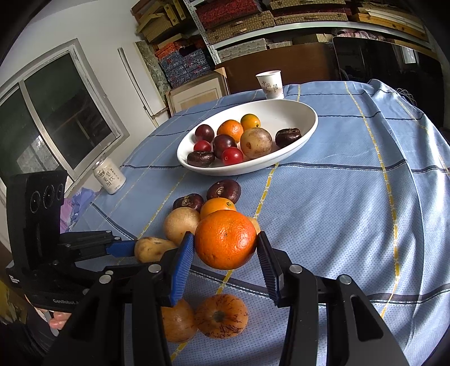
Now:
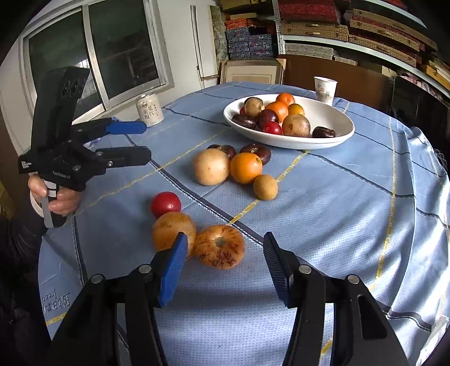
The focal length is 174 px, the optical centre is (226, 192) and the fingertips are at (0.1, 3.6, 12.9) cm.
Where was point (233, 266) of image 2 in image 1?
[241, 331]
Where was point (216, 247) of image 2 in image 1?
[217, 323]
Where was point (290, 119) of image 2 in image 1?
[246, 137]
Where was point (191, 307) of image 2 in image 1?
out of view
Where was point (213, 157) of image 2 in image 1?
[179, 220]
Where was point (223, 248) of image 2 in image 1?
[224, 322]
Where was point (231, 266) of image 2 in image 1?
[240, 332]
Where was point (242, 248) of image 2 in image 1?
[244, 312]
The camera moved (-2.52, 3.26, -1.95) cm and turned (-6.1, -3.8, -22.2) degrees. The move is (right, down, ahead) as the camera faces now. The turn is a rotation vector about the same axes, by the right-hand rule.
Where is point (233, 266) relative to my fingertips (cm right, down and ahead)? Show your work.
In image 1: (241, 331)
Lens distortion: too large to triangulate
Depth by eye: about 12.9 cm
Right of the camera: about 0.5 cm
Down from the camera: about 5.9 cm
Offset = (right, down, depth) - fingertips = (0.5, 5.9, 12.9) - (0.1, 3.6, 12.9) = (0.4, 2.3, 0.0) cm
Would the fingertips close on that exact spot? no
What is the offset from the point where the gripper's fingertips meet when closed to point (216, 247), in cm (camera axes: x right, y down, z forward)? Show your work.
In image 1: (217, 323)
Lens distortion: too large to triangulate
Depth by eye: about 12.8 cm
Right of the camera: about -0.7 cm
Down from the camera: about 4.2 cm
Offset = (right, down, depth) - fingertips = (-0.7, 4.2, 12.8) - (0.1, 3.6, 12.9) = (-0.8, 0.6, -0.1) cm
Would the fingertips close on that exact spot? yes
